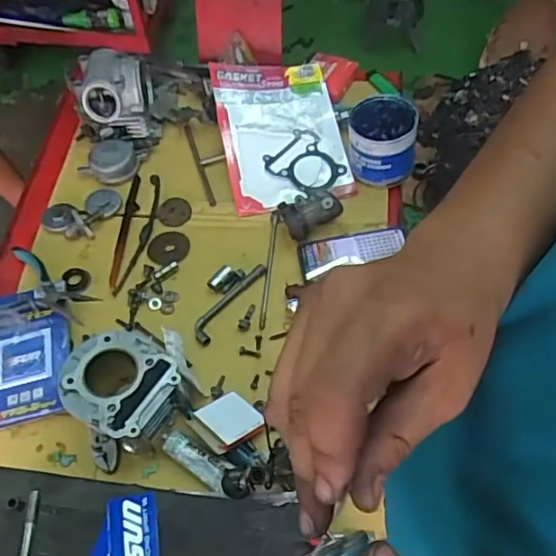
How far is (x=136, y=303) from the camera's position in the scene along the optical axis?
2.728ft

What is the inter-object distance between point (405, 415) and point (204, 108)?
0.898m

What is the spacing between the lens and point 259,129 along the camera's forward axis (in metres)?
0.985

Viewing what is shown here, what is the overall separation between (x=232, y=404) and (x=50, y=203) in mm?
451

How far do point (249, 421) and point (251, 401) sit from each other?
3.9 centimetres

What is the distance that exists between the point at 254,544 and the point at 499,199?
1.140 feet

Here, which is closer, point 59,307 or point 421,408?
point 421,408

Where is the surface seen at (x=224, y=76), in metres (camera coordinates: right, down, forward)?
(-0.085, -0.325, 1.025)

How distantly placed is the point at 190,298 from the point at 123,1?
162.9 cm

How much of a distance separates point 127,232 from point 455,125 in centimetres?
140.3

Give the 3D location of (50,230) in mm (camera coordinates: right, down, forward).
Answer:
(-340, -66, 918)

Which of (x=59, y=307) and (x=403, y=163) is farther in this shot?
(x=403, y=163)

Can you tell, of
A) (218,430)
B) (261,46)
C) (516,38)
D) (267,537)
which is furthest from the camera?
(516,38)

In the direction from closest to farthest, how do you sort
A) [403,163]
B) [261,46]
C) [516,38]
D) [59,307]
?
[59,307] → [403,163] → [261,46] → [516,38]

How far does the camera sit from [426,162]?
1.861 meters

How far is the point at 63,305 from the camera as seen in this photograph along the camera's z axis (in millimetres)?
812

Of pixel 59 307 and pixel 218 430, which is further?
pixel 59 307

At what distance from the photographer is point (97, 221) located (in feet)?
3.045

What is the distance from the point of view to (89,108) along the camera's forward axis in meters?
0.978

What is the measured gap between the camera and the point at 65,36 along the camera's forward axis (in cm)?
218.6

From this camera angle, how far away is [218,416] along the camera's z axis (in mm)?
697

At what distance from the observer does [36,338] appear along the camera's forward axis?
2.610 ft

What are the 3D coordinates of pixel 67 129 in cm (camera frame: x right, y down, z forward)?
(-34.2, -23.5, 102.1)
